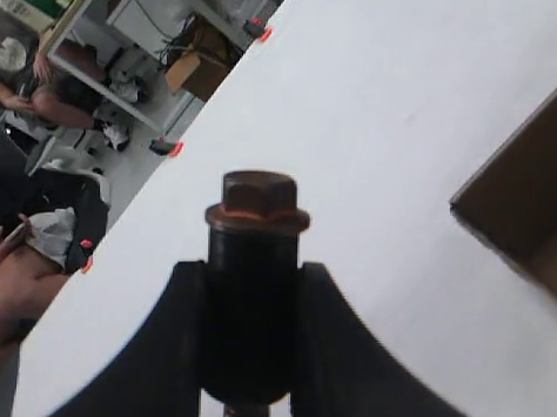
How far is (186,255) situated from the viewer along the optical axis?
1.634ft

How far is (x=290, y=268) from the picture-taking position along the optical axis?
0.111m

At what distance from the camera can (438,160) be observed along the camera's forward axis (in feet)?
1.079

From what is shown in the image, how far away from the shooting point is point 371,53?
17.18 inches

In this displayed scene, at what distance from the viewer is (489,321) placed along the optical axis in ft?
0.853

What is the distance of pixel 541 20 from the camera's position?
0.323m

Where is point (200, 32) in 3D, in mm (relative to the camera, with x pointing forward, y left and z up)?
(2196, 306, 692)

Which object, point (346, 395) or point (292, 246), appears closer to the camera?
point (346, 395)

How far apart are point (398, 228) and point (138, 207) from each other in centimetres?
38.7

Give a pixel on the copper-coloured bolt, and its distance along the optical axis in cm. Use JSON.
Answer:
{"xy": [256, 200], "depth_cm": 10.7}

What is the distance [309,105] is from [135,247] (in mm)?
244

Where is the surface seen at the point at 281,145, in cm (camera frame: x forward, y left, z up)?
(47.0, -0.2, 5.2)

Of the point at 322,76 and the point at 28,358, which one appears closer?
the point at 322,76

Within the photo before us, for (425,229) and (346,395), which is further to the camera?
(425,229)

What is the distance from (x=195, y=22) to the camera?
7.164 feet

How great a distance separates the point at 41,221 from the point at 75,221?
14.7 cm

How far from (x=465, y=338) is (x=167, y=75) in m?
2.189

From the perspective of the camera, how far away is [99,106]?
9.235 ft
